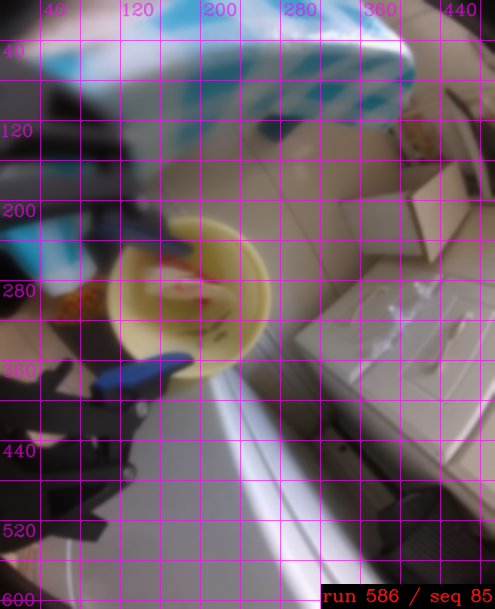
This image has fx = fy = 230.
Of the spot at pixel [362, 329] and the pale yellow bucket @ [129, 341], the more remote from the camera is the spot at pixel [362, 329].
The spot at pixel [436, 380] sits 9.7 inches from the camera.
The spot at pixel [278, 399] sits 27.8 inches from the camera.
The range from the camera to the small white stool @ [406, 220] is 16.6 inches.
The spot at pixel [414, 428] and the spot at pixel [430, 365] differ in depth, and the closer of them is the spot at pixel [414, 428].
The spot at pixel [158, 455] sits 10.2 inches from the camera.
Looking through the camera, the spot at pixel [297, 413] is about 29.6 inches away.
